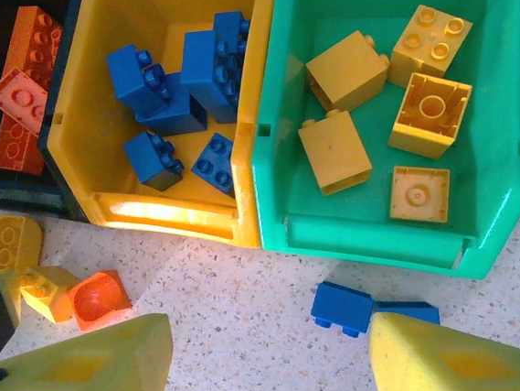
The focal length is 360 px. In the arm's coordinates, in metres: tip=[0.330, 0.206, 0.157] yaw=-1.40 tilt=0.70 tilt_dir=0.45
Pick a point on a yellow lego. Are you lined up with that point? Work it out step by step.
Yellow lego: pixel (347, 75)
Spot straight below the gripper: (315, 300)
Error right in the image ≈ 0.026 m
Error up in the image ≈ 0.131 m
Image right, in the arm's axes = (cos(yaw), sin(yaw)) = (cos(-1.40), sin(-1.40)) = (0.170, -0.985)
Image up, in the arm's axes = (-sin(yaw), cos(yaw)) = (0.985, 0.170)
Move = error right * image right + error up * image up = 0.026 * (0.170, -0.985) + 0.131 * (0.985, 0.170) = (0.133, -0.003) m
Target = tip + move = (0.330, 0.206) + (0.133, -0.003) = (0.463, 0.203) m
Length of the move = sqrt(0.133^2 + (-0.003)^2) = 0.133 m
Lined up (within 0.02 m)? 0.133 >= 0.02, so no
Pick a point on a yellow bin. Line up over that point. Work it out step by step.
Yellow bin: pixel (148, 12)
Spot straight below the gripper: (315, 300)
Error right in the image ≈ -0.112 m
Error up in the image ≈ 0.203 m
Image right, in the arm's axes = (cos(yaw), sin(yaw)) = (cos(-1.40), sin(-1.40)) = (0.170, -0.985)
Image up, in the arm's axes = (-sin(yaw), cos(yaw)) = (0.985, 0.170)
Move = error right * image right + error up * image up = -0.112 * (0.170, -0.985) + 0.203 * (0.985, 0.170) = (0.181, 0.145) m
Target = tip + move = (0.330, 0.206) + (0.181, 0.145) = (0.511, 0.351) m
Length of the move = sqrt(0.181^2 + 0.145^2) = 0.232 m
Lined up before the move (within 0.02 m)? 0.232 >= 0.02, so no
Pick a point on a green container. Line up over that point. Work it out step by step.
Green container: pixel (492, 160)
Spot straight below the gripper: (315, 300)
Error right in the image ≈ 0.088 m
Error up in the image ≈ 0.066 m
Image right, in the arm's axes = (cos(yaw), sin(yaw)) = (cos(-1.40), sin(-1.40)) = (0.170, -0.985)
Image up, in the arm's axes = (-sin(yaw), cos(yaw)) = (0.985, 0.170)
Move = error right * image right + error up * image up = 0.088 * (0.170, -0.985) + 0.066 * (0.985, 0.170) = (0.080, -0.075) m
Target = tip + move = (0.330, 0.206) + (0.080, -0.075) = (0.410, 0.131) m
Length of the move = sqrt(0.080^2 + (-0.075)^2) = 0.110 m
Lined up before the move (within 0.02 m)? 0.110 >= 0.02, so no
